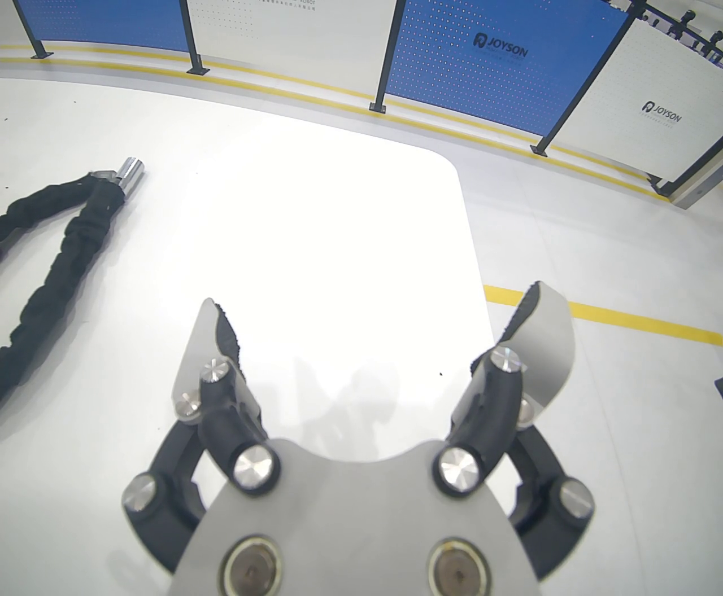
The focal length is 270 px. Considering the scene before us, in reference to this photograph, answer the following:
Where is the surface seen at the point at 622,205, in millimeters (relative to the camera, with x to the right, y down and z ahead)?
(2028, -624, 1964)

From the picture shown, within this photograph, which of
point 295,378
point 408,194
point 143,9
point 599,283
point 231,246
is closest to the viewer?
point 295,378

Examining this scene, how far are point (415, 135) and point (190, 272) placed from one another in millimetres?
2193

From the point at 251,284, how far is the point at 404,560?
0.227m

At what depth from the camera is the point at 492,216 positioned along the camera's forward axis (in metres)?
1.611

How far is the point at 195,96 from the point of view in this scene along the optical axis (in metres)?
1.842

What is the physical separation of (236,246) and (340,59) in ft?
7.410

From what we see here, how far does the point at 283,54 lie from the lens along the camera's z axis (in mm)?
1875

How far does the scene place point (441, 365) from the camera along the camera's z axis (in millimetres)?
231

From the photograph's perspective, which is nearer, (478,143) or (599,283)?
(599,283)

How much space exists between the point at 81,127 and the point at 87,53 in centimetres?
317.1

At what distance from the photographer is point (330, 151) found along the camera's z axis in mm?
377

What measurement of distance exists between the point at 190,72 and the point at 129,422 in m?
2.816

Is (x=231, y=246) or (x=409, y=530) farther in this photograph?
(x=231, y=246)

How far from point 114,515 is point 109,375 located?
0.088m

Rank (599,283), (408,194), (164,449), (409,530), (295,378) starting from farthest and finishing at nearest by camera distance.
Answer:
(599,283)
(408,194)
(295,378)
(164,449)
(409,530)

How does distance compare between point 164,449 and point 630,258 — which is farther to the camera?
point 630,258

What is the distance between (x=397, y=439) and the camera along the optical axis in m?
0.193

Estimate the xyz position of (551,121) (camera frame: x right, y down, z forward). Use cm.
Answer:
(149.5, -128.3, 200.5)

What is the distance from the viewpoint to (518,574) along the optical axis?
0.042 metres

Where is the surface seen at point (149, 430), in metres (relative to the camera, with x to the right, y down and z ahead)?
(-0.137, 0.095, 0.168)

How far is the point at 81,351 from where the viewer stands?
0.186m

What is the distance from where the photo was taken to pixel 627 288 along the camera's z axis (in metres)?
1.442
